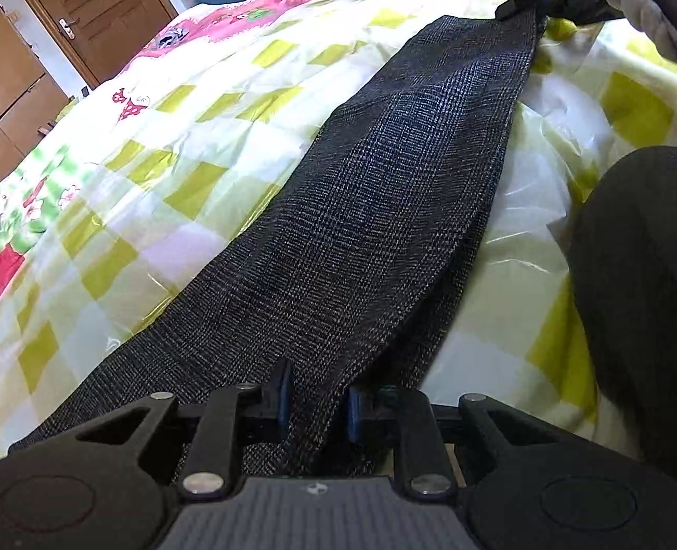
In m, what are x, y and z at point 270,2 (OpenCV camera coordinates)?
(-0.162, -0.692, 0.790)

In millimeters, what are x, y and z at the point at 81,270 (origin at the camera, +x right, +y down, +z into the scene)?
(-247, -5, 314)

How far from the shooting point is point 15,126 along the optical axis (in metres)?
1.43

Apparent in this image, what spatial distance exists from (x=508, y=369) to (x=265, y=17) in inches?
32.56

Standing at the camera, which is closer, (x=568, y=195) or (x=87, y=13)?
(x=568, y=195)

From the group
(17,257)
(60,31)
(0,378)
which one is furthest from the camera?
(60,31)

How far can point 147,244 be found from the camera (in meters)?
0.30

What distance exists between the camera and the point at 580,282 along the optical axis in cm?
14.5

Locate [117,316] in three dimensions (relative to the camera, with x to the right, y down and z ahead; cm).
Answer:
(-16.6, 3.2, 25.6)

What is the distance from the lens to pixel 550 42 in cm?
26.6

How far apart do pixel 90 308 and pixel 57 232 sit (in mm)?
232

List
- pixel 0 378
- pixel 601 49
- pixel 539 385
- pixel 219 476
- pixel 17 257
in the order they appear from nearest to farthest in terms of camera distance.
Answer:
pixel 219 476 < pixel 539 385 < pixel 601 49 < pixel 0 378 < pixel 17 257

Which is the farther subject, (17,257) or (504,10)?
(17,257)

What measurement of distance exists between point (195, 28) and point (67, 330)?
3.698 ft

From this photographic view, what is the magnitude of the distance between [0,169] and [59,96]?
21.03 inches

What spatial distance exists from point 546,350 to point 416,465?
0.322 feet

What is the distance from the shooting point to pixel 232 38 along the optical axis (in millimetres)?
628

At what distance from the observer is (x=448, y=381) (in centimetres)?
14.2

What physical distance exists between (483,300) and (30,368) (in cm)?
35.2

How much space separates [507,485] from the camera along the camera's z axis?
5.7 centimetres

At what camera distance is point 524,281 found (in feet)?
0.51

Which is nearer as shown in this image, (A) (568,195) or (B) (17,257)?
(A) (568,195)

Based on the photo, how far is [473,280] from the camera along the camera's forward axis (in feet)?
0.53
